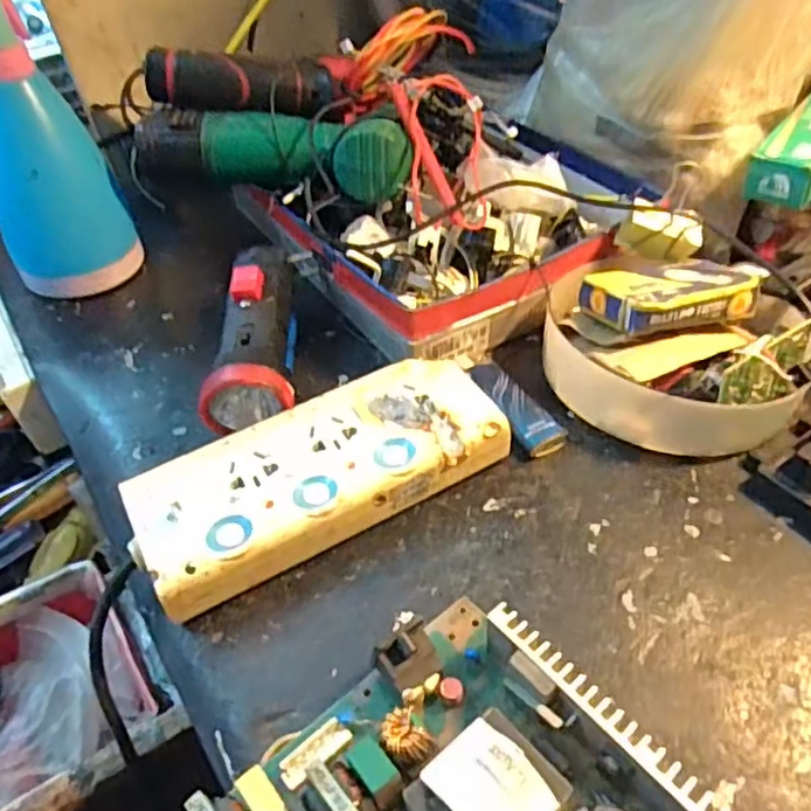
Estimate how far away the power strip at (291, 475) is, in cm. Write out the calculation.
Edge pixels: (134, 561), (481, 389)
Real size: about 18.5 cm
Size in the image = sqrt((481 - 134)^2 + (561 - 389)^2) = 387 px
Focal length: about 710 px
Depth = focal length * real size / size in the image = 710 * 18.5 / 387 = 33.9 cm
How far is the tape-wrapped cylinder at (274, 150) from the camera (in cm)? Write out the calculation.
Edge pixels: (136, 152), (411, 162)
Real size: about 17.5 cm
Size in the image = sqrt((411 - 136)^2 + (162 - 152)^2) = 275 px
Depth = focal length * real size / size in the image = 710 * 17.5 / 275 = 45.2 cm
